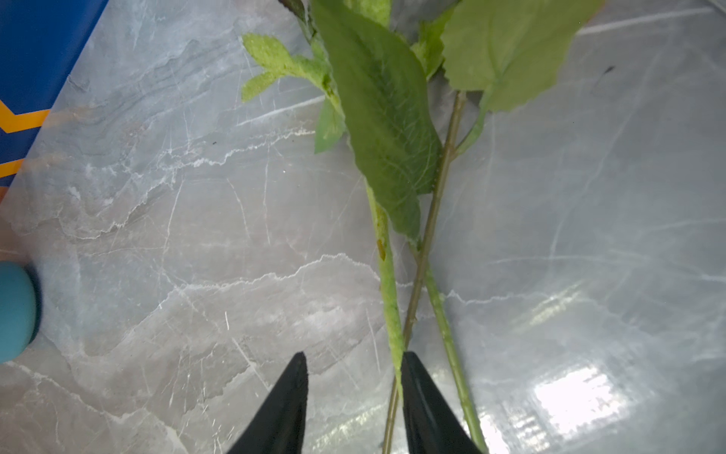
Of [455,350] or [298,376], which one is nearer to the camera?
[298,376]

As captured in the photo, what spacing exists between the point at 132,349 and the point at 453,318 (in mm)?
259

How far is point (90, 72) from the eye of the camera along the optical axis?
245 mm

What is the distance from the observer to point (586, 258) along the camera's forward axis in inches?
4.27

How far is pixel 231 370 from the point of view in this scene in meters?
0.176

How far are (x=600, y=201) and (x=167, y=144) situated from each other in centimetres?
27.5

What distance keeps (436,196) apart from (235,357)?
166mm

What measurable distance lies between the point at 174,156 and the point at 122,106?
0.083 meters

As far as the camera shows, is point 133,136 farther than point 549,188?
Yes

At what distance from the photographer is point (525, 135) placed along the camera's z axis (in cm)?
11.7

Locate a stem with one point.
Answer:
(388, 299)

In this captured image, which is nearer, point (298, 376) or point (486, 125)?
point (298, 376)

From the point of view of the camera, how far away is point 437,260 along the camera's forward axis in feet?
0.425

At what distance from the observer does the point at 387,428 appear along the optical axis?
136 mm

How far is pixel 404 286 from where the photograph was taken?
135mm

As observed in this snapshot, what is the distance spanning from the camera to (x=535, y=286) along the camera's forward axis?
0.115 m

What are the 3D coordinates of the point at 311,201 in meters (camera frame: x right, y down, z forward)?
(-0.027, -0.011, 0.156)

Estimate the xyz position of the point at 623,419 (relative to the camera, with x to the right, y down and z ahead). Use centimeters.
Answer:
(10.9, 7.6, 10.4)
